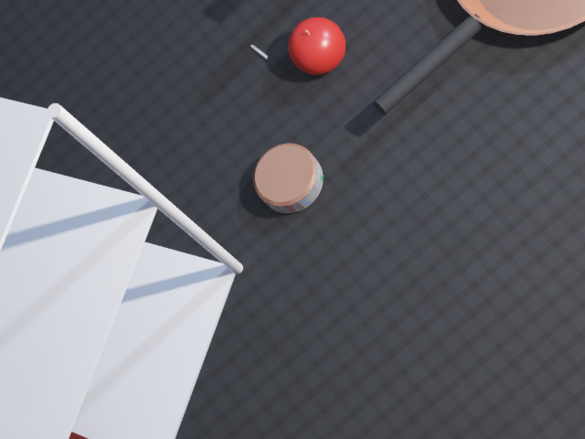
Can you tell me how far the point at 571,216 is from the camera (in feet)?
5.524

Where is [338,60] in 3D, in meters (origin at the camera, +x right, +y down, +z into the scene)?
(0.059, -0.203, 1.817)

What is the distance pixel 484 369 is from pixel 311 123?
40.1cm

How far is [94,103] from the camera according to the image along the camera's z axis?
195.1 centimetres

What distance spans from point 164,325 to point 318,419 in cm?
24.1

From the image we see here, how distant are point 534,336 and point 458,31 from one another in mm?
390

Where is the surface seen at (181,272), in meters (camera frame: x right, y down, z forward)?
(-0.142, 0.067, 1.816)

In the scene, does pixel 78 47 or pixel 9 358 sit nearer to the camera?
pixel 9 358

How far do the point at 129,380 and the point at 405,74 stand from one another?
51.6 cm

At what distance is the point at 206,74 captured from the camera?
191.0 centimetres

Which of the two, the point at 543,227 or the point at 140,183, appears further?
the point at 543,227

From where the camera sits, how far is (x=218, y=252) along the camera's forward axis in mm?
1724

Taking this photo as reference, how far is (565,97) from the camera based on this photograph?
1.736 metres

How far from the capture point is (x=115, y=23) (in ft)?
6.512

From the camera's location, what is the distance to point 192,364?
1.768 metres

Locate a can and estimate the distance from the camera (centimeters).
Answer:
[288, 177], 177.9 centimeters

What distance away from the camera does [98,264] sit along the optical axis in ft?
5.143

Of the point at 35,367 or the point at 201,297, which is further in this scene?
the point at 201,297
